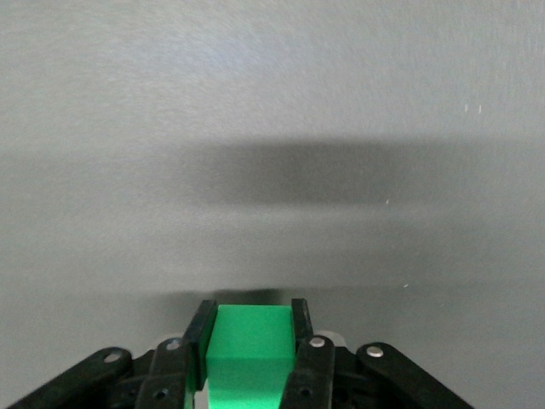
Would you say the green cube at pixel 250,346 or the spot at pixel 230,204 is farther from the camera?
spot at pixel 230,204
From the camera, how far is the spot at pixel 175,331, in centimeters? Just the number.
16.7
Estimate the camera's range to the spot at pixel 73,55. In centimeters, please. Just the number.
13.0
